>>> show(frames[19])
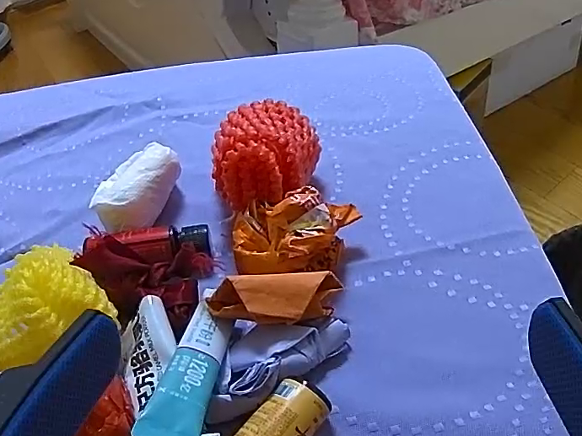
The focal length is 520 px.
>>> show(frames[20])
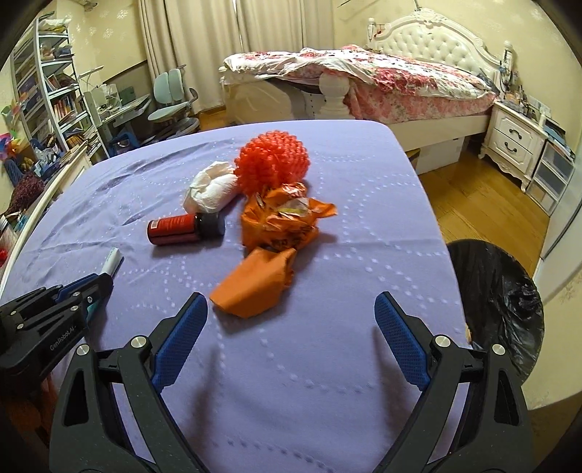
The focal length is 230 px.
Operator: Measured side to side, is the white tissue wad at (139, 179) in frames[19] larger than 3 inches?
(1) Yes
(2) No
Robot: 2
